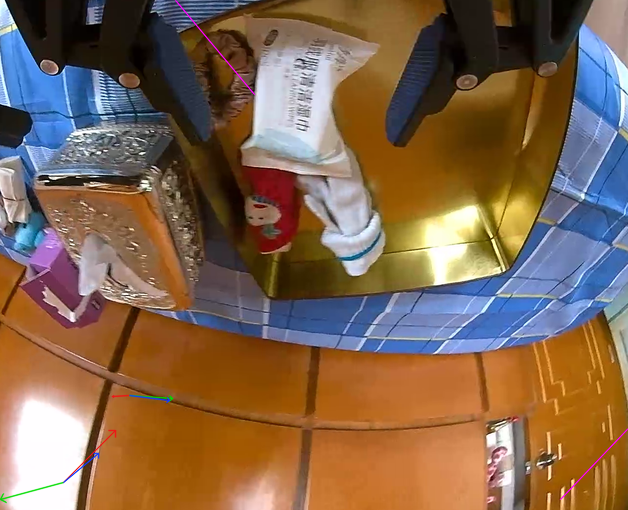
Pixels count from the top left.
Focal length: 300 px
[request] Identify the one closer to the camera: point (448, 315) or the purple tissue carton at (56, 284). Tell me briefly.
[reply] The purple tissue carton at (56, 284) is closest.
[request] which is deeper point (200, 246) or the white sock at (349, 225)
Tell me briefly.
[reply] Point (200, 246) is further away.
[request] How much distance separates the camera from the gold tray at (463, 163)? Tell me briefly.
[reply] Maybe 24.2 cm.
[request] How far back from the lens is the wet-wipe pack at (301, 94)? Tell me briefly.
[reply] About 16.3 cm.
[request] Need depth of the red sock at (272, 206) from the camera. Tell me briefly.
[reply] 24.9 cm, roughly.
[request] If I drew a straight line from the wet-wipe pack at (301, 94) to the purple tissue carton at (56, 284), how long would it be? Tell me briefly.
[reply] Roughly 30.5 cm in a straight line.
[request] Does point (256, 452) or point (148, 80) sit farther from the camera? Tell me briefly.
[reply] Looks like point (256, 452).
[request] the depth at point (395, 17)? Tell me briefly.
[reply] That's 15.0 cm.
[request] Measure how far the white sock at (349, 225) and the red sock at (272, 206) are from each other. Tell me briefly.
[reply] roughly 6.9 cm
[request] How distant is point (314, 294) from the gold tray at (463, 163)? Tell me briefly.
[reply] Somewhere around 20.2 cm.
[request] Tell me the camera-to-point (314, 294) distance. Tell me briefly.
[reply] Maybe 32.5 cm.
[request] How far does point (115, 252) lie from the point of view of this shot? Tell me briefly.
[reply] About 19.4 cm from the camera.
